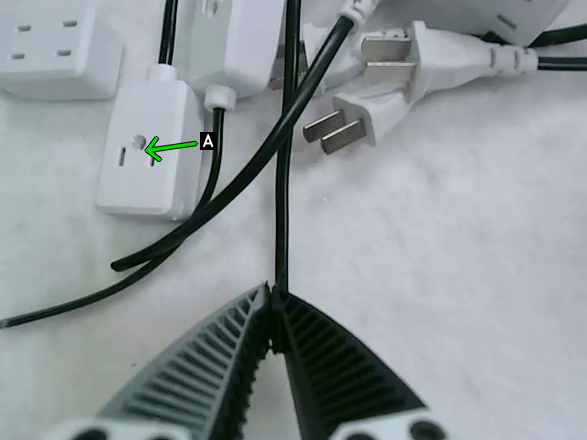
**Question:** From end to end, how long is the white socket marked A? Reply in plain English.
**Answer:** 0.049 m end to end.

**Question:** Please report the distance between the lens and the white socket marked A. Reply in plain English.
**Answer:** Close to 0.126 m.

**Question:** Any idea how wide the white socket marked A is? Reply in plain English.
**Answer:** Something like 0.029 m.

